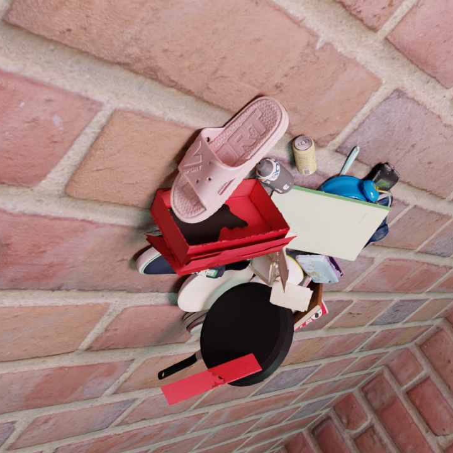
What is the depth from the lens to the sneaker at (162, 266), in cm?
111.4
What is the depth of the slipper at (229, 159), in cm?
88.2
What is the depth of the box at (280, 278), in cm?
113.7
